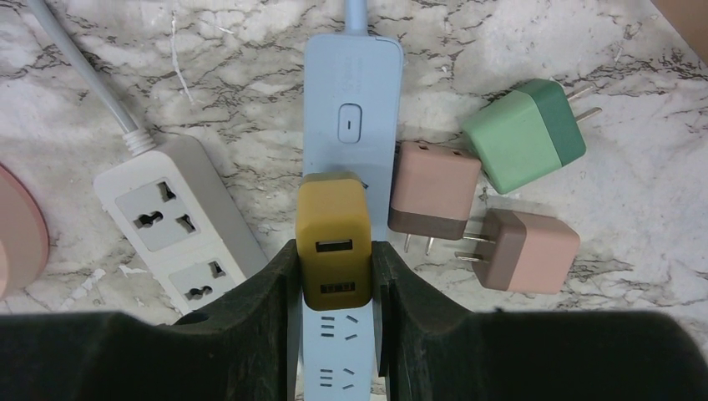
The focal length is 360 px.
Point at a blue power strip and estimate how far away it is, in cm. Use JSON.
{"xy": [353, 109], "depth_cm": 16.5}
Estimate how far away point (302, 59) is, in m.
0.184
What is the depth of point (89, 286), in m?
0.243
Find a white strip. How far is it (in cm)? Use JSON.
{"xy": [167, 217], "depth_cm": 18.7}
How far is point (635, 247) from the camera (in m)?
0.220
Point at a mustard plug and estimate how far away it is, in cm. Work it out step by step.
Position in the image: (334, 242)
Edges: (296, 242), (371, 240)
Span in pixels = sqrt((371 - 296)^2 + (242 - 240)^2) = 75 px
Real span: about 2.5 cm
Depth = focal length * real span / span in pixels = 360 * 2.5 / 75 = 12.0 cm
